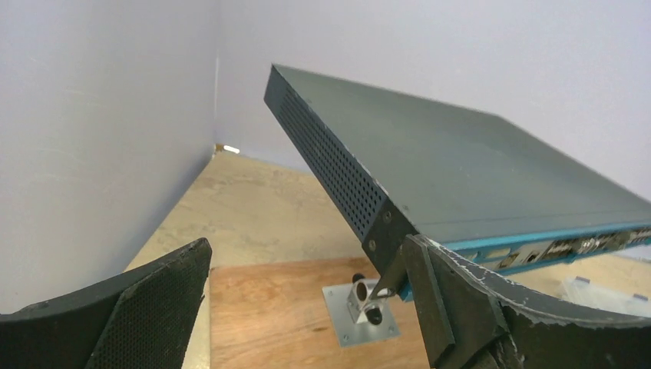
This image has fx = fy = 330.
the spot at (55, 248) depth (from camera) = 364 millimeters.
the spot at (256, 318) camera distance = 466 millimeters.
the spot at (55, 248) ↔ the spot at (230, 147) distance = 470 millimeters.
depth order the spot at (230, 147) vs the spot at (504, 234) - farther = The spot at (230, 147).
